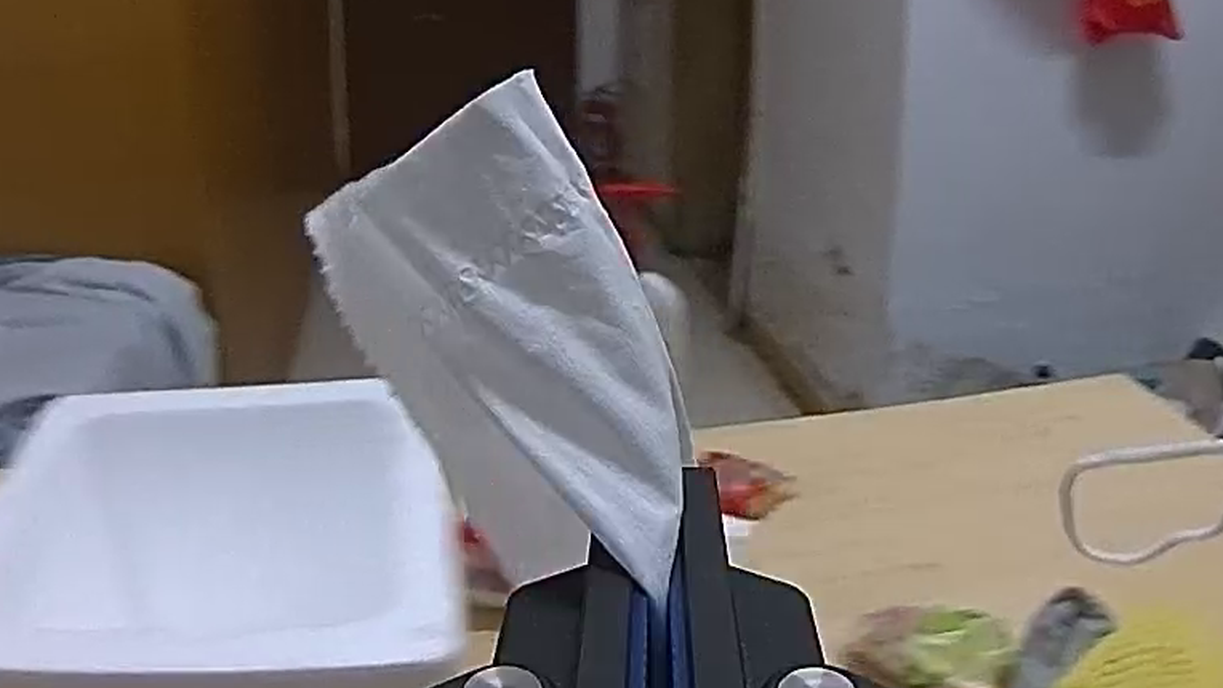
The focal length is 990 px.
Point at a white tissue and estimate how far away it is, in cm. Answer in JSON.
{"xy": [479, 272], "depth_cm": 10.6}
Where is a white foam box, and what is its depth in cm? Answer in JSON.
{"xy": [229, 568], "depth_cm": 39.4}
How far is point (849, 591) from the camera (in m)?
0.522
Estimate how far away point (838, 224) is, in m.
2.095
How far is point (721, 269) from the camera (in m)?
3.203
